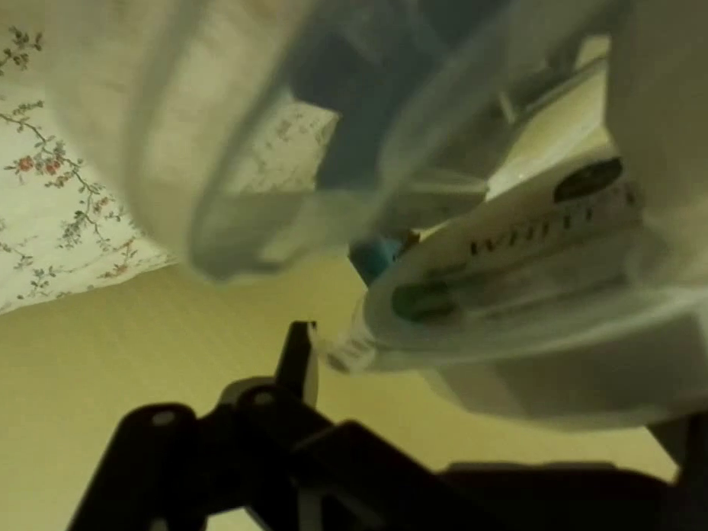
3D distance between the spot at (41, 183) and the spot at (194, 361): 775 millimetres
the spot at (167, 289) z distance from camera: 1271 millimetres
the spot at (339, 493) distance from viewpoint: 87 millimetres
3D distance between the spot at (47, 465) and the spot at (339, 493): 1002 millimetres
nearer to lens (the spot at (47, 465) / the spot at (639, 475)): the spot at (639, 475)
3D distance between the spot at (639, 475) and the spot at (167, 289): 1270 millimetres
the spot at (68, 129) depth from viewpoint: 463 millimetres
